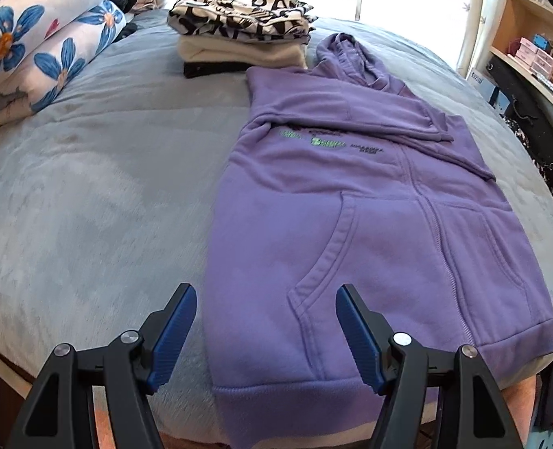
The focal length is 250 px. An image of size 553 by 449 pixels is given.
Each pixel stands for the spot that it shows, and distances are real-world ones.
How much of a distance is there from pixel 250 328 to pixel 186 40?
0.476 metres

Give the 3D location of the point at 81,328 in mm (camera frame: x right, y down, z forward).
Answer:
(-167, 91, 152)

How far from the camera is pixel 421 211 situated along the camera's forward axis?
0.807 ft

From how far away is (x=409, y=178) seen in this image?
0.294 meters

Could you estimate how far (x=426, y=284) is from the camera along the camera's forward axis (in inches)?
7.60

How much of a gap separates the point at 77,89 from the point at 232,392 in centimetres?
65.0

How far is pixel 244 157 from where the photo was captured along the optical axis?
10.63 inches

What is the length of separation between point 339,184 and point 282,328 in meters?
0.163

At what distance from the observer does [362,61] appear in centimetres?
46.9

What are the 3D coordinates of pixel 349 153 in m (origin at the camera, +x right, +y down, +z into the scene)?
(0.093, -0.089, 0.295)

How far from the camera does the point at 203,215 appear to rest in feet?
0.752

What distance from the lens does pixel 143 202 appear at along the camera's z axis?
230 mm

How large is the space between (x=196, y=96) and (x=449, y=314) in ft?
1.455

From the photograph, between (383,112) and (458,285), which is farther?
(383,112)

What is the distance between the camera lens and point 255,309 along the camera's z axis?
17.5cm

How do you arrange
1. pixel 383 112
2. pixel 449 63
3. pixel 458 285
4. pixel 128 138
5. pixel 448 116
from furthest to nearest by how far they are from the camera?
pixel 449 63
pixel 448 116
pixel 383 112
pixel 128 138
pixel 458 285

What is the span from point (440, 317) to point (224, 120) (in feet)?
1.123

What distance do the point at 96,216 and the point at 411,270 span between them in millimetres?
319

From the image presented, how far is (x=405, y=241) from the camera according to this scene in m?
0.219

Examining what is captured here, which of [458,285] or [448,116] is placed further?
[448,116]

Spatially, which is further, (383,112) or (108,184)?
(383,112)

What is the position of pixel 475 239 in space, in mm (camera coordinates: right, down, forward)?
(248, 18, 237)

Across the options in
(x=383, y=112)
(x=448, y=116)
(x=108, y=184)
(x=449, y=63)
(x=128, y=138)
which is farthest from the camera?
(x=449, y=63)
